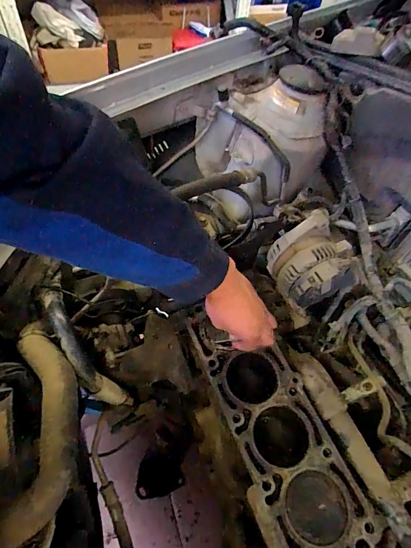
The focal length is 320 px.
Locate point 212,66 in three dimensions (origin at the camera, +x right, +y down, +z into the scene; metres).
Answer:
(0.014, -0.416, 0.642)

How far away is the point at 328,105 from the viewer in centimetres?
59.3

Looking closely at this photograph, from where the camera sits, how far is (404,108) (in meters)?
0.551

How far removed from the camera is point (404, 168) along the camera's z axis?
0.626m

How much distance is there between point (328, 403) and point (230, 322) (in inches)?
8.22

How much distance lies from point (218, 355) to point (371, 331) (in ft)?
1.155

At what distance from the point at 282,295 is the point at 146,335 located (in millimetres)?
294

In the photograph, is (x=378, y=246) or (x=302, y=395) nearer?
(x=302, y=395)

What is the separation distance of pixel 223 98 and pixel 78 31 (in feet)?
5.872

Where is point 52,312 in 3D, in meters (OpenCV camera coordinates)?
(-0.226, 0.056, 0.473)

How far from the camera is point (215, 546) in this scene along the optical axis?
0.882 metres

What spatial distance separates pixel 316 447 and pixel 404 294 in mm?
379

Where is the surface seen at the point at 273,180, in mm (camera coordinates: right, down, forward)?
(141, -193, 661)

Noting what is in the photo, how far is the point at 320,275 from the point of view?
0.593 m

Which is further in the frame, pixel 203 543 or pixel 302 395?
pixel 203 543

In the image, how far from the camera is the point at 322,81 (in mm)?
594

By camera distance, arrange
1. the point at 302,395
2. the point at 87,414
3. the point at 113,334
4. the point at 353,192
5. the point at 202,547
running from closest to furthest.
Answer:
the point at 302,395 → the point at 113,334 → the point at 353,192 → the point at 202,547 → the point at 87,414

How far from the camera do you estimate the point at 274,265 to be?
65.7 centimetres

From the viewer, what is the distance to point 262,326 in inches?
19.05

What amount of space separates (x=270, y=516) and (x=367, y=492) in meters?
0.145

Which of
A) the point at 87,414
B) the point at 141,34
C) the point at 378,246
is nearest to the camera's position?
the point at 378,246

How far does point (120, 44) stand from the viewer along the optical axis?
226.9 cm

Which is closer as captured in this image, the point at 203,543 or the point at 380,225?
the point at 380,225
